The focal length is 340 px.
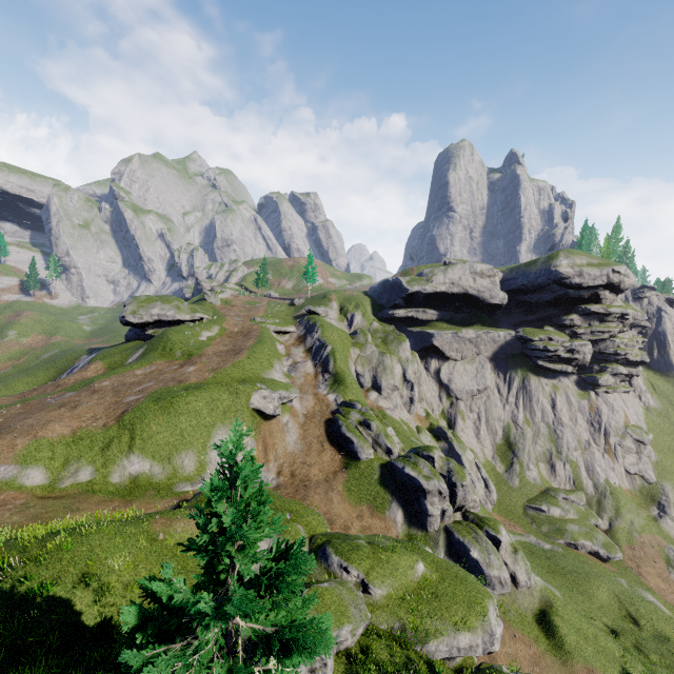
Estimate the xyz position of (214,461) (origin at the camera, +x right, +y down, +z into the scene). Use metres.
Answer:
(-11.13, 11.32, 30.56)

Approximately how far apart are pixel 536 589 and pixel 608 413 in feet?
156

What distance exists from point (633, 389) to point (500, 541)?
60.8 m

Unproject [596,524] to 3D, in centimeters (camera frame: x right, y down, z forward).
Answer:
(3827, 2772, 4969)

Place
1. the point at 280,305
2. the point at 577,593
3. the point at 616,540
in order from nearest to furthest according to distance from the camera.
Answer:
the point at 577,593, the point at 616,540, the point at 280,305

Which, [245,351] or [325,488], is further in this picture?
[245,351]

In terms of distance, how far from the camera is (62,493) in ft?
81.0

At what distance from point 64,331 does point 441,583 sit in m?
92.4

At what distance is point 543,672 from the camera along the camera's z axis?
2203 cm

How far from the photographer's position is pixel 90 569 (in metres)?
15.4

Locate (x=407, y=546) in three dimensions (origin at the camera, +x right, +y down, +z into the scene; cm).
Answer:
(420, 1255, 2023)

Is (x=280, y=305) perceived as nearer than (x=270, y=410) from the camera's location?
No

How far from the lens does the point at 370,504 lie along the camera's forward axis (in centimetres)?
3062

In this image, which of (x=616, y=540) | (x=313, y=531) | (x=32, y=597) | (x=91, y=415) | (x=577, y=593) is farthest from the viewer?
(x=616, y=540)

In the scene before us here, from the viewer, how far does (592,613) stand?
34938 mm

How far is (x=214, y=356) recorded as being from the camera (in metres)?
43.3

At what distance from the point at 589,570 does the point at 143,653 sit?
53.7 meters

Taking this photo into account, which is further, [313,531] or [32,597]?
[313,531]

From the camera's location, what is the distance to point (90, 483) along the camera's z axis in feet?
85.1

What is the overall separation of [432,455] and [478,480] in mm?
25013

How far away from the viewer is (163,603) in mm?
7496

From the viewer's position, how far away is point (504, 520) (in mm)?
49094

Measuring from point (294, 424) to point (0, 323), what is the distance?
81.7 meters
